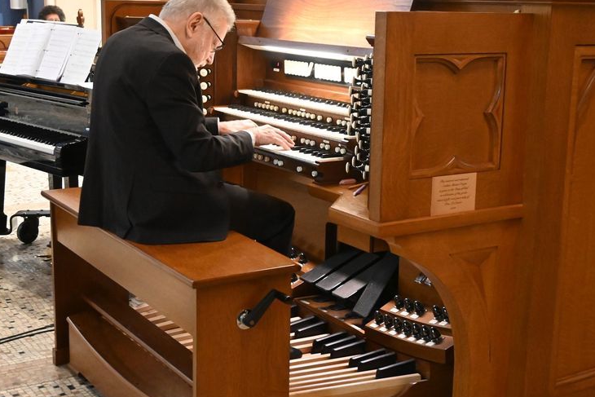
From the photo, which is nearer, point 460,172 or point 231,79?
point 460,172

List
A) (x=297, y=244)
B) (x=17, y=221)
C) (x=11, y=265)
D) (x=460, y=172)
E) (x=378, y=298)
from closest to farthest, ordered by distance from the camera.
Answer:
(x=460, y=172)
(x=378, y=298)
(x=297, y=244)
(x=11, y=265)
(x=17, y=221)

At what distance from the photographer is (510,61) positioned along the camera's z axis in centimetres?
247

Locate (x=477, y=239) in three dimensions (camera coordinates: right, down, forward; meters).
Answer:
(0.51, 0.12, 2.54)

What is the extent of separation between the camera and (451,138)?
7.95ft

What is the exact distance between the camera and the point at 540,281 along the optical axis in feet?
8.59

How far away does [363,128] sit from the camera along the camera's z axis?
2.88 metres

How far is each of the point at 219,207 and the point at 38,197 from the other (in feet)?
12.8

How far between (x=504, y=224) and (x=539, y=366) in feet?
1.48

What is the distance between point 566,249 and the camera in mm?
2655

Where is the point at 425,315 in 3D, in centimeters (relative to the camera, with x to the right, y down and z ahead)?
(44, 41, 310)

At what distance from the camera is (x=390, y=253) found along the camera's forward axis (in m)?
3.59

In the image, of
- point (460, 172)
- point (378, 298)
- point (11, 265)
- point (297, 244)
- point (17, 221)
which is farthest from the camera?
point (17, 221)

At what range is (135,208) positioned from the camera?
9.16 ft

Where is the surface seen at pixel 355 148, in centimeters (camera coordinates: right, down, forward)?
(20, -17, 307)

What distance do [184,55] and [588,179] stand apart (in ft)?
4.17

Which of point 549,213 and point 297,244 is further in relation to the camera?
point 297,244

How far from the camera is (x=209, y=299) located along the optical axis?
246 centimetres

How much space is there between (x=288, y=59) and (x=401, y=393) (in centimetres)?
170

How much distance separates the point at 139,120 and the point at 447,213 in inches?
38.7

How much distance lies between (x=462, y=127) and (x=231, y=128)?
3.99 feet

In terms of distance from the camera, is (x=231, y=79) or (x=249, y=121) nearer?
(x=249, y=121)

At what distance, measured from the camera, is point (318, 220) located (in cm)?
393
